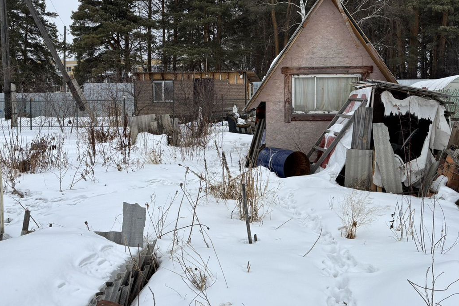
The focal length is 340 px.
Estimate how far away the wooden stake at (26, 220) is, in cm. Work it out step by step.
Opposite edges: (27, 208), (23, 235)
Real size ≈ 26.7 cm
Size in the image = √((27 − 23)² + (235 − 208)²) = 27 px
Distance = focal length × real size / size in the image = 340 × 26.7 / 27 = 336.2 cm
